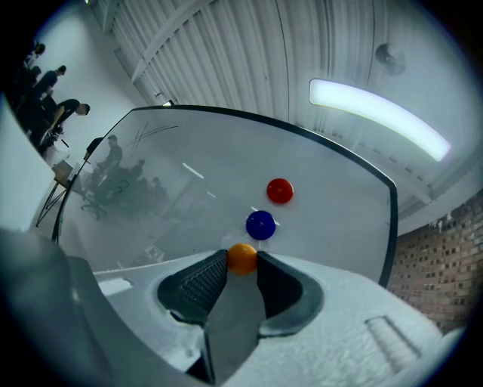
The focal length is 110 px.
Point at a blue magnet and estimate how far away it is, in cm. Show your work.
Location: (259, 224)
Opposite edges: (245, 225), (275, 225)
Span in pixels = 275 - 245 = 30 px
Actual span ≈ 2.8 cm
Depth = focal length · actual span / span in pixels = 110 · 2.8 / 30 = 10.3 cm
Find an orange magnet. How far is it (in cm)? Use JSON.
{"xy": [241, 258], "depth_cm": 9.8}
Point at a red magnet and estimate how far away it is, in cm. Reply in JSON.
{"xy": [280, 190], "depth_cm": 11.1}
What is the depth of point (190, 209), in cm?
12.0
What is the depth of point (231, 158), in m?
0.142
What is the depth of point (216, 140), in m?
0.160
